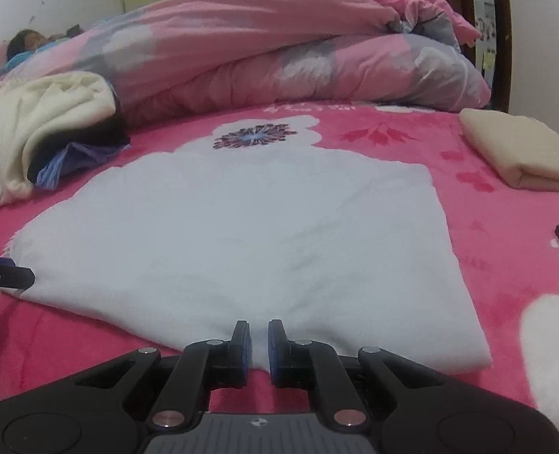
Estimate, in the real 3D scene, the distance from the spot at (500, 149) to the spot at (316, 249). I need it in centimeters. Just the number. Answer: 36.5
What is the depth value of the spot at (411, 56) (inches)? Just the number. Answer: 25.3
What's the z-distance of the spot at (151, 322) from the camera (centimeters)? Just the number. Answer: 15.3
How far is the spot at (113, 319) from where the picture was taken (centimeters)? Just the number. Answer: 16.4
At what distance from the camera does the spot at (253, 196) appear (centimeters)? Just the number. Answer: 24.2
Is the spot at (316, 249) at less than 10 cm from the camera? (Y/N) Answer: N
